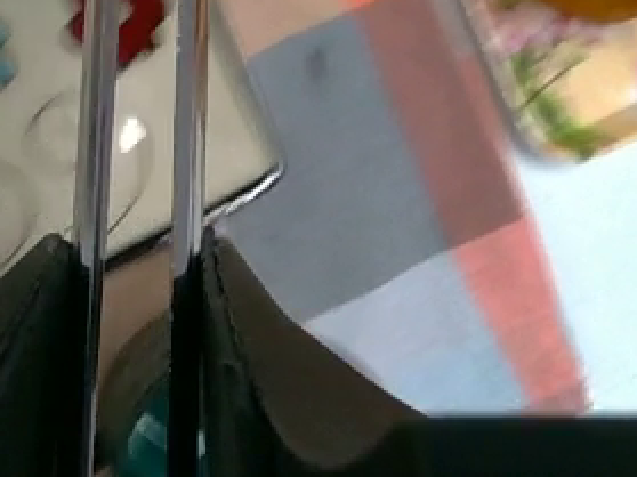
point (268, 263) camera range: 13.7 inches
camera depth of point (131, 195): 12.6 inches
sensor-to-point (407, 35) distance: 14.0 inches
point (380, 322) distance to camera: 14.3 inches
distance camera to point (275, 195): 13.6 inches
